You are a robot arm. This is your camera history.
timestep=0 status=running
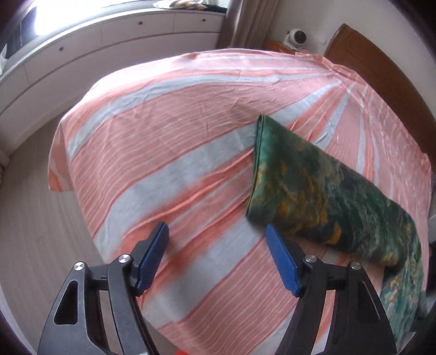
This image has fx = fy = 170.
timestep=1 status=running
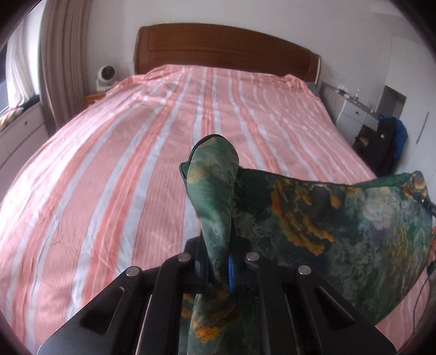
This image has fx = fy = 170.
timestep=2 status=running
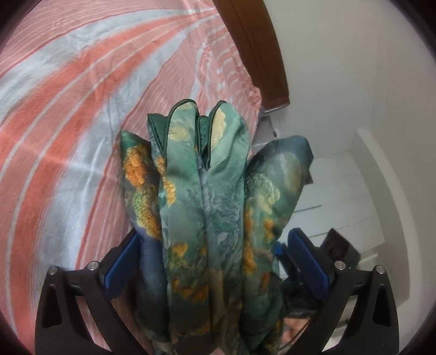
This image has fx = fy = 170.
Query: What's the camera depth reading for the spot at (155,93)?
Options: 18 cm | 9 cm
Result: 18 cm
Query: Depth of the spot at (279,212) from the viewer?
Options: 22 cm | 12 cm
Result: 12 cm
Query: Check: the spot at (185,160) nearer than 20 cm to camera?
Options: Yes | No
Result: Yes
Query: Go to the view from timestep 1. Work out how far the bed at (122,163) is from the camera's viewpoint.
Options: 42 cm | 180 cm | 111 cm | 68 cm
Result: 42 cm
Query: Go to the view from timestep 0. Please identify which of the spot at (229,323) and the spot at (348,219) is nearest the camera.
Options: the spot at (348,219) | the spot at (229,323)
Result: the spot at (229,323)
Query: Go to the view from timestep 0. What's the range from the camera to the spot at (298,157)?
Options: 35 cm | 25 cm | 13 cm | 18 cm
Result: 18 cm
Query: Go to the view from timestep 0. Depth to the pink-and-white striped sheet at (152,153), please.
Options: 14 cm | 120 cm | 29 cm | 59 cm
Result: 14 cm
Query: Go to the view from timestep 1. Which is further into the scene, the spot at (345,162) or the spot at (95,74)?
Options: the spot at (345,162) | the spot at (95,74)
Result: the spot at (95,74)
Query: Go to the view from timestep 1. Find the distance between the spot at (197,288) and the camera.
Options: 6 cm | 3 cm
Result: 6 cm
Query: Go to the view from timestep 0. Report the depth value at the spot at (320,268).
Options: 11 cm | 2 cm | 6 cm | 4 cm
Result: 6 cm
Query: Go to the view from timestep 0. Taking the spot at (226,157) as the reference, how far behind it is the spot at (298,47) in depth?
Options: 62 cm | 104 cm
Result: 104 cm
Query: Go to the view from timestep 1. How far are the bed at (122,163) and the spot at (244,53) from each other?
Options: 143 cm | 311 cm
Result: 143 cm
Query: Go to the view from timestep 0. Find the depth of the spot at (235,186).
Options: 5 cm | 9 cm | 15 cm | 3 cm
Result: 15 cm
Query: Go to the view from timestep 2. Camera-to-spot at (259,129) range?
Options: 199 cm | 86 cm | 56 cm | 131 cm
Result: 199 cm
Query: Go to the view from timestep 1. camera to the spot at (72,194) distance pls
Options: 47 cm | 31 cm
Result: 31 cm
